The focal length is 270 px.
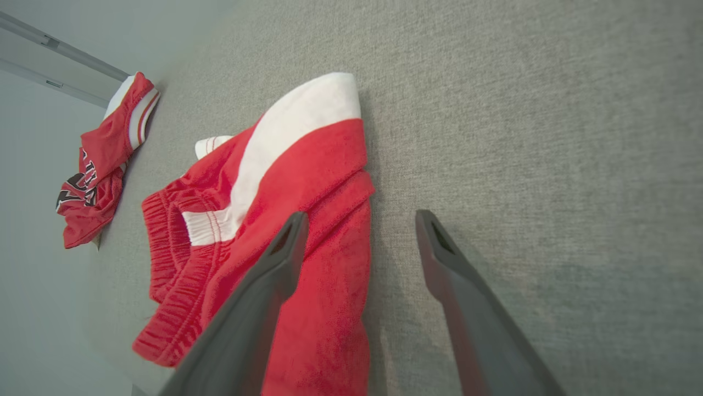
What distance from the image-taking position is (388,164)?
13.7cm

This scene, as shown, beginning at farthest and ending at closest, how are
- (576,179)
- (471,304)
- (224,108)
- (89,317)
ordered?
(89,317)
(224,108)
(576,179)
(471,304)

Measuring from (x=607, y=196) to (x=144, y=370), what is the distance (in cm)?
38.3

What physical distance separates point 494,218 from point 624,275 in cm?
4.3

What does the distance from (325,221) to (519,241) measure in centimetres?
7.8

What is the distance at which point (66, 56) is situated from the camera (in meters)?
0.724

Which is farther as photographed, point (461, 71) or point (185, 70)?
point (185, 70)

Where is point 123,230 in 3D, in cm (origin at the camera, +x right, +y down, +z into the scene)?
(-28.7, 4.2, 33.2)

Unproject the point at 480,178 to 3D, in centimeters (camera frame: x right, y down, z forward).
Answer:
(5.4, -0.8, 11.2)

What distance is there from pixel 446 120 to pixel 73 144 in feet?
3.404

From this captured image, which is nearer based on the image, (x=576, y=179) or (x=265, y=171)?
(x=576, y=179)

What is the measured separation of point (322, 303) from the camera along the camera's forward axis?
0.113 meters

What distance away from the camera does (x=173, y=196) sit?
0.583 feet

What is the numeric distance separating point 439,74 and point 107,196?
16.93 inches

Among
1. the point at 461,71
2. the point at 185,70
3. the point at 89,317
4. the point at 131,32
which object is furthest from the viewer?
the point at 131,32

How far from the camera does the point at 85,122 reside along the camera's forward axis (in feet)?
2.475

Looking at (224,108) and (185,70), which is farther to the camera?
(185,70)

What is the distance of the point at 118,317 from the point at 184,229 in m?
0.253

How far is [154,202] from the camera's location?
17.8 cm

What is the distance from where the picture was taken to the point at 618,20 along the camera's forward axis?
9.7 centimetres

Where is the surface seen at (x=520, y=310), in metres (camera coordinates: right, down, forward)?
(0.062, 0.041, 0.098)

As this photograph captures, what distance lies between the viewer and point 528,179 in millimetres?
103

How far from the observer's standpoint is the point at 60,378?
2.133ft
